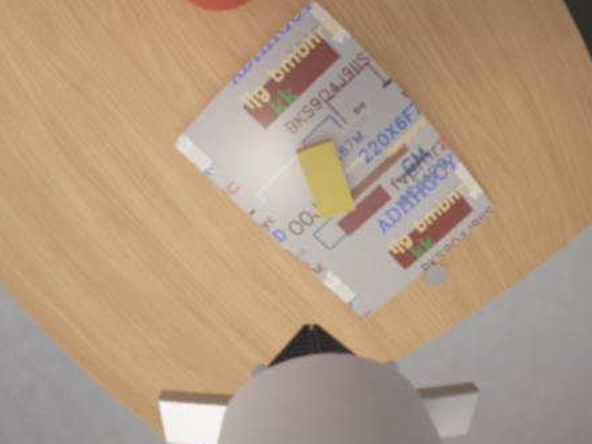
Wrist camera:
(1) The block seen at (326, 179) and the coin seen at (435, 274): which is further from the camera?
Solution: the coin
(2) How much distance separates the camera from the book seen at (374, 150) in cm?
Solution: 32.3cm
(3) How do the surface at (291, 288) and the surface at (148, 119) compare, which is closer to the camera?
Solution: the surface at (148, 119)
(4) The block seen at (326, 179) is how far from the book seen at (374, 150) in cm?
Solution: 5.0cm
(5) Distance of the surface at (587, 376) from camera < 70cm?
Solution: nope
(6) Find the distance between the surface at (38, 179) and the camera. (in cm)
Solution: 34.6cm
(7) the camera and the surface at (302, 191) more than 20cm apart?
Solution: yep
